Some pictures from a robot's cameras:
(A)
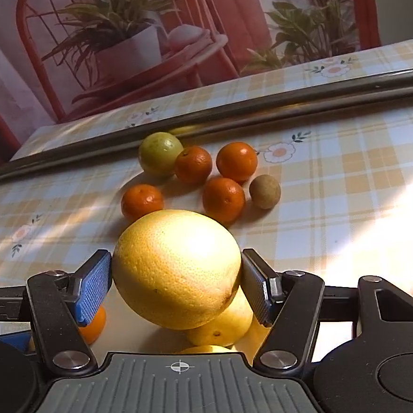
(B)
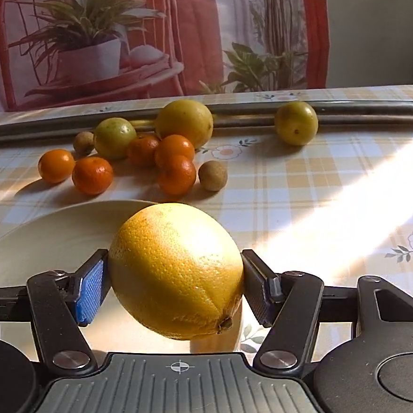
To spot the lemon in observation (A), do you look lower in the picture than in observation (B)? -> Yes
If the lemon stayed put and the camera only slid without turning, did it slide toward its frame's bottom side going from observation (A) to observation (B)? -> Yes
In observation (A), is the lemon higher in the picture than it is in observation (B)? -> No
